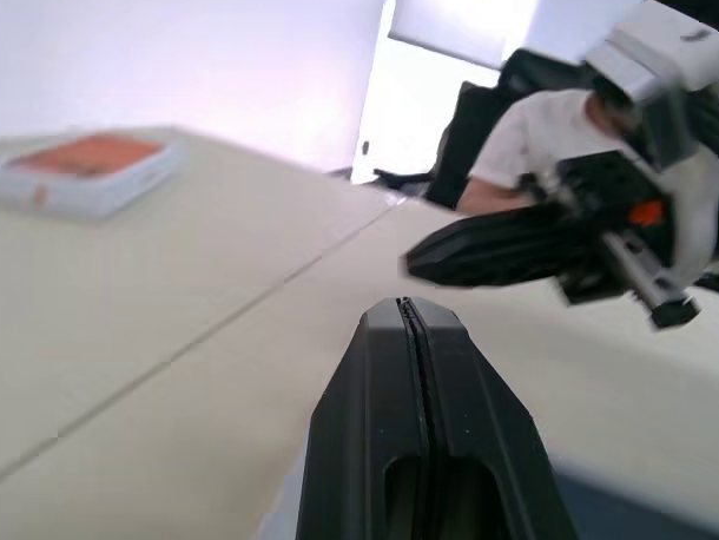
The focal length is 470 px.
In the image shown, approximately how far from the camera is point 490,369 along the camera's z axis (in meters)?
0.071

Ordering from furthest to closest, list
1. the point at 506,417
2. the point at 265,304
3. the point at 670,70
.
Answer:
the point at 265,304 > the point at 670,70 > the point at 506,417

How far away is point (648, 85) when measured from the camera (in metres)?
0.147

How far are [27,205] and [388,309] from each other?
1.224 feet

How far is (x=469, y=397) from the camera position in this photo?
6.5 cm

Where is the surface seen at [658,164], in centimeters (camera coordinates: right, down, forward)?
(11.4, -4.0, 17.6)

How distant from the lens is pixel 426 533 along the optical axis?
61mm

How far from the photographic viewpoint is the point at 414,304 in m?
0.090

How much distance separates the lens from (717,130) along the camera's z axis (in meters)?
0.150

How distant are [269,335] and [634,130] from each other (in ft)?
0.704

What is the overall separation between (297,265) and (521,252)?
0.735ft

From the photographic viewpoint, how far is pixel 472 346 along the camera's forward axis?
0.247 ft

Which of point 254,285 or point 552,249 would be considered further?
point 254,285

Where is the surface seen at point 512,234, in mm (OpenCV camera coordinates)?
(62, -14, 187)

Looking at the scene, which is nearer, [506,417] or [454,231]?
[506,417]

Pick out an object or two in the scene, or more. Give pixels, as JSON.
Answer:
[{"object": "white shirt", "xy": [530, 150]}]

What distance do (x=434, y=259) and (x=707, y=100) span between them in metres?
0.104

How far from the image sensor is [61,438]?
190mm
